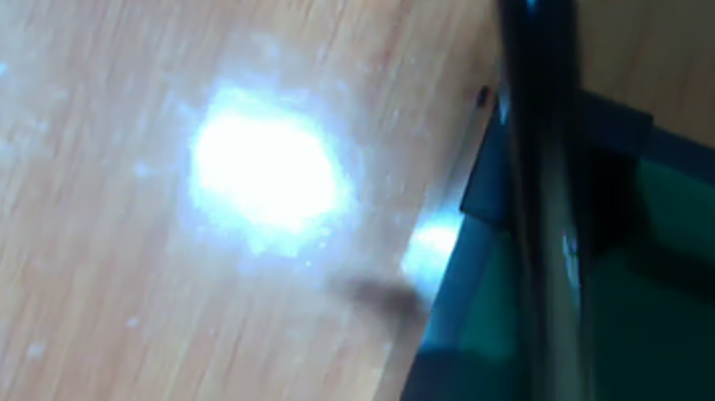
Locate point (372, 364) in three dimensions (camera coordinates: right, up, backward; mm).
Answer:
(5, -55, -301)

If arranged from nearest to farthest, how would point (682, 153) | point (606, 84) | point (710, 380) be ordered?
point (682, 153) → point (710, 380) → point (606, 84)

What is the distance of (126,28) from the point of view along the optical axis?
0.293 meters

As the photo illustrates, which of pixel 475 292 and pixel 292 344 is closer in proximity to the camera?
pixel 475 292

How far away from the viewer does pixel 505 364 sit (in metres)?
0.230

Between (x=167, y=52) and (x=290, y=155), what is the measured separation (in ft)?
0.159

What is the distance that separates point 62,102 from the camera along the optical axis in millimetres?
295

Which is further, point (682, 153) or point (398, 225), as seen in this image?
point (398, 225)

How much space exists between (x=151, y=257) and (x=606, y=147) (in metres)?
0.154

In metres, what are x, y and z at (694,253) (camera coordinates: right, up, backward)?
(0.086, -0.013, -0.222)

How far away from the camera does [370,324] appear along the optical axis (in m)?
0.299

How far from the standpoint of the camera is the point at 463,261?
224 mm

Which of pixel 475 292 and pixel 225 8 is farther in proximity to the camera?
pixel 225 8

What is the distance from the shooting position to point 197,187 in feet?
0.973

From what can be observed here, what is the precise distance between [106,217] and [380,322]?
0.304 ft

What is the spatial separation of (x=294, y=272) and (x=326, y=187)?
0.030 m

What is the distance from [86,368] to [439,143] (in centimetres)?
13.6

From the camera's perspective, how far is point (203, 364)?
302 mm

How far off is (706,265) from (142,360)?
182 millimetres

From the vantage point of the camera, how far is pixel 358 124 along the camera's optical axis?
294 millimetres

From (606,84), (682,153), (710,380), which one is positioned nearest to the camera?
(682,153)

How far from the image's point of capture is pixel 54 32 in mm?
294

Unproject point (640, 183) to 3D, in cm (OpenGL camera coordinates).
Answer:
(7.0, 0.4, -21.9)
